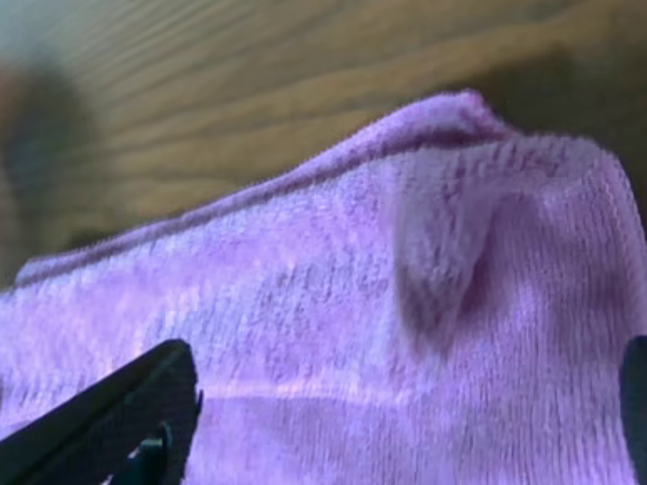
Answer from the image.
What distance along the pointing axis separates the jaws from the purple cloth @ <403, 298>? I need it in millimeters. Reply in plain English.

For the fingertips to be even with the purple cloth @ <403, 298>, the arm must advance 39 mm.

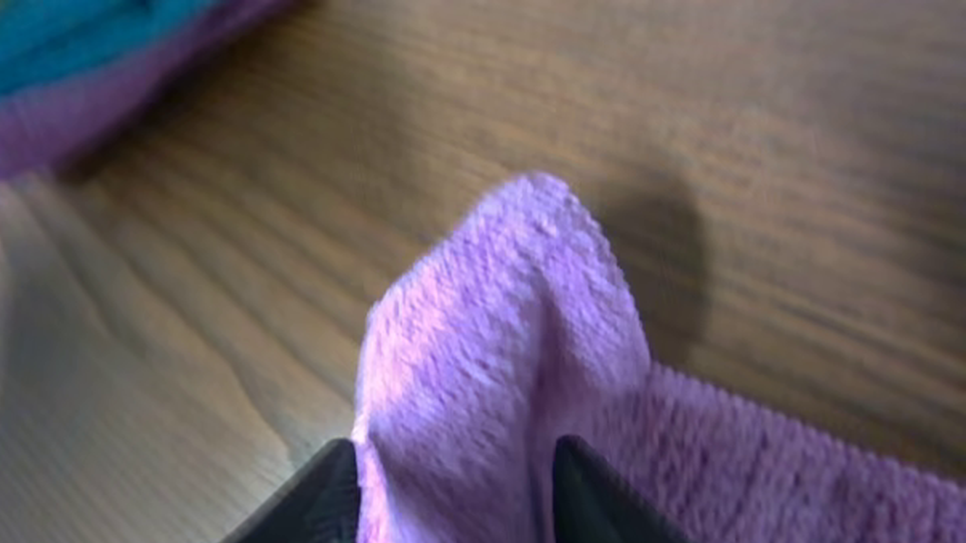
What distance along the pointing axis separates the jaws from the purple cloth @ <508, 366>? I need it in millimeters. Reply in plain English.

For the fingertips to be even with the purple cloth @ <508, 366>, the arm must advance 12 mm.

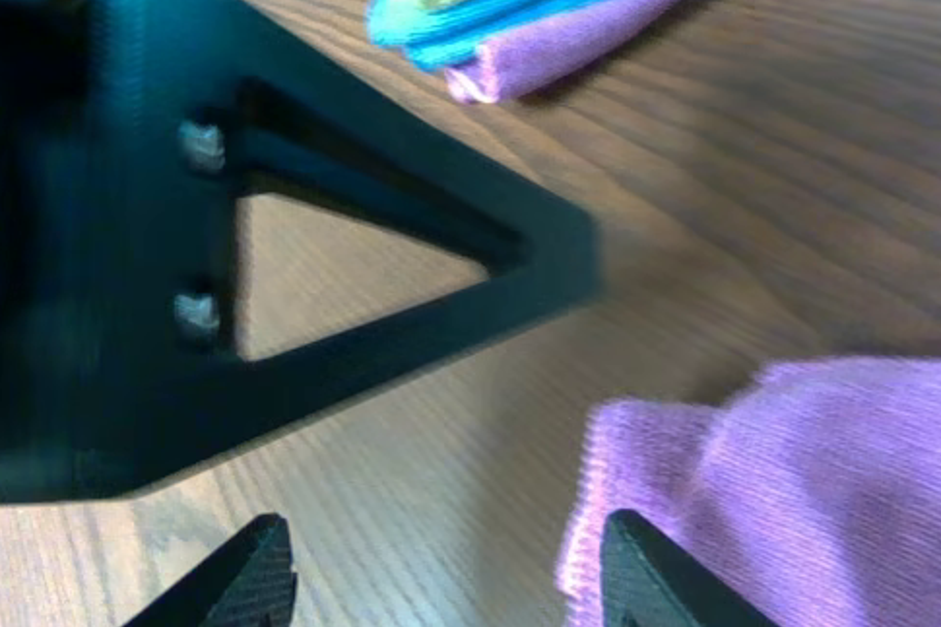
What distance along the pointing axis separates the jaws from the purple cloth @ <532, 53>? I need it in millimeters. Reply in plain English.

For the fingertips to be even with the purple cloth @ <532, 53>, the arm must advance 185 mm.

